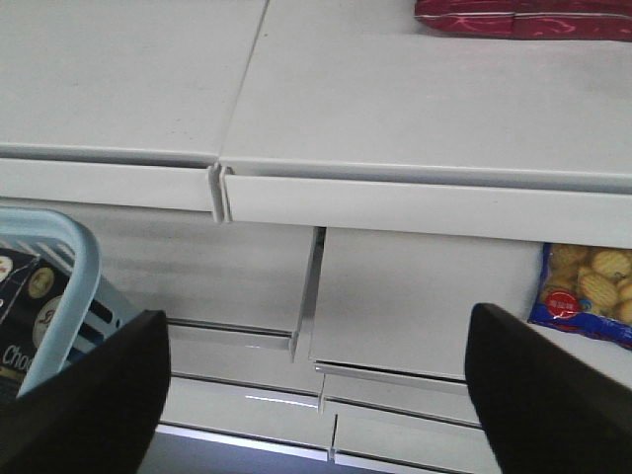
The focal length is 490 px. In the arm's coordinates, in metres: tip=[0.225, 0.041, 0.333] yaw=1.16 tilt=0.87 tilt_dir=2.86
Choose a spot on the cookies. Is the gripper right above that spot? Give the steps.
Cookies: pixel (25, 297)
Where the gripper would land: (339, 389)
Error right in the image: about -0.194 m
Error up in the image: about 0.067 m
Image right, in the arm's axes = (cos(yaw), sin(yaw)) = (cos(1.16), sin(1.16)) = (0.399, 0.917)
Image up, in the arm's axes = (-sin(yaw), cos(yaw)) = (-0.917, 0.399)
Move = error right * image right + error up * image up = -0.194 * (0.399, 0.917) + 0.067 * (-0.917, 0.399) = (-0.139, -0.151) m
New position = tip + move = (0.225, 0.041) + (-0.139, -0.151) = (0.086, -0.110) m
Distance to move = sqrt((-0.139)^2 + (-0.151)^2) = 0.205 m
Lined up (within 0.02 m)? 0.205 >= 0.02, so no
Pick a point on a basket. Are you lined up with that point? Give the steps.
Basket: pixel (80, 268)
Where the gripper would land: (339, 389)
Error right in the image: about -0.161 m
Error up in the image: about 0.084 m
Image right, in the arm's axes = (cos(yaw), sin(yaw)) = (cos(1.16), sin(1.16)) = (0.399, 0.917)
Image up, in the arm's axes = (-sin(yaw), cos(yaw)) = (-0.917, 0.399)
Move = error right * image right + error up * image up = -0.161 * (0.399, 0.917) + 0.084 * (-0.917, 0.399) = (-0.141, -0.114) m
New position = tip + move = (0.225, 0.041) + (-0.141, -0.114) = (0.084, -0.073) m
Distance to move = sqrt((-0.141)^2 + (-0.114)^2) = 0.181 m
Lined up (within 0.02 m)? 0.181 >= 0.02, so no
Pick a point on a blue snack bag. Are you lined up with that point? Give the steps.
Blue snack bag: pixel (588, 290)
Where the gripper would land: (339, 389)
Error right in the image: about 0.214 m
Error up in the image: about 0.132 m
Image right, in the arm's axes = (cos(yaw), sin(yaw)) = (cos(1.16), sin(1.16)) = (0.399, 0.917)
Image up, in the arm's axes = (-sin(yaw), cos(yaw)) = (-0.917, 0.399)
Move = error right * image right + error up * image up = 0.214 * (0.399, 0.917) + 0.132 * (-0.917, 0.399) = (-0.036, 0.249) m
New position = tip + move = (0.225, 0.041) + (-0.036, 0.249) = (0.189, 0.290) m
Distance to move = sqrt((-0.036)^2 + 0.249^2) = 0.252 m
Lined up (within 0.02 m)? 0.252 >= 0.02, so no
